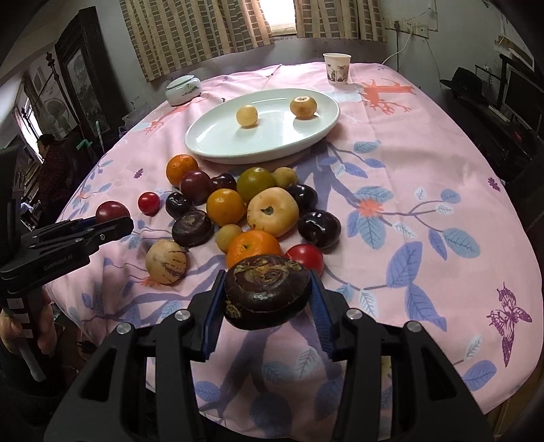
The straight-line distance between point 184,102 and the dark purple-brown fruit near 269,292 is 735 millimetres.
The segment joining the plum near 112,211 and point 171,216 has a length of 72 millimetres.
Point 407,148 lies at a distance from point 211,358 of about 313 millimetres.
